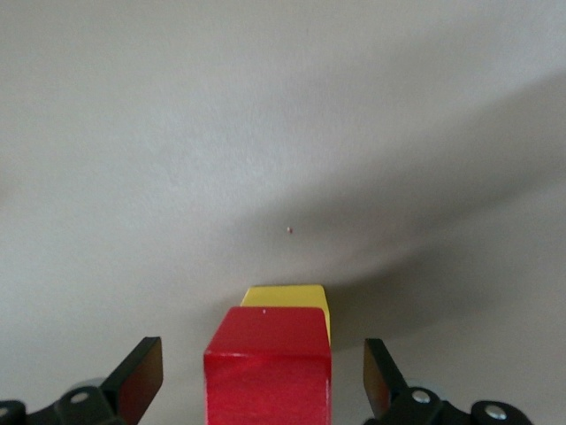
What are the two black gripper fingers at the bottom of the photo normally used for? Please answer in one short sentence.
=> They are normally used for grasping and holding objects.
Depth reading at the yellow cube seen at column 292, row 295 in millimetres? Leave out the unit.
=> 219
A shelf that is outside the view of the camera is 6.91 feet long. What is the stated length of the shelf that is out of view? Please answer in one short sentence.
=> The shelf is 6.91 feet long.
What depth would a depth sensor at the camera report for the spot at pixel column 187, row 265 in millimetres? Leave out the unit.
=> 232
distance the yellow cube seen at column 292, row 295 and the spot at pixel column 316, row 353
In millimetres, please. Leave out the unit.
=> 88
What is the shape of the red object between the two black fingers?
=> A box-like block
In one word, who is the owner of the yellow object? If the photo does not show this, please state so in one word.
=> Unknown
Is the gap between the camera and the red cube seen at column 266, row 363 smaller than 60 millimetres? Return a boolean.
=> False
